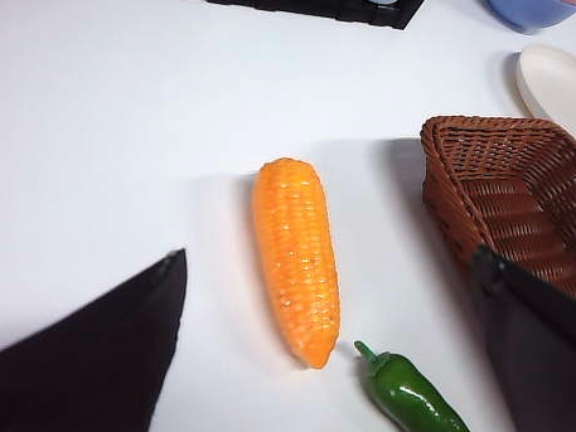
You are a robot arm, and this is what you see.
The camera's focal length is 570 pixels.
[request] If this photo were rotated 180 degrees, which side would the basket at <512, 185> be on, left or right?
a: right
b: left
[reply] b
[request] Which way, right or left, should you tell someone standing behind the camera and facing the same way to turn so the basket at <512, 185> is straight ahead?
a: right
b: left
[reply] a
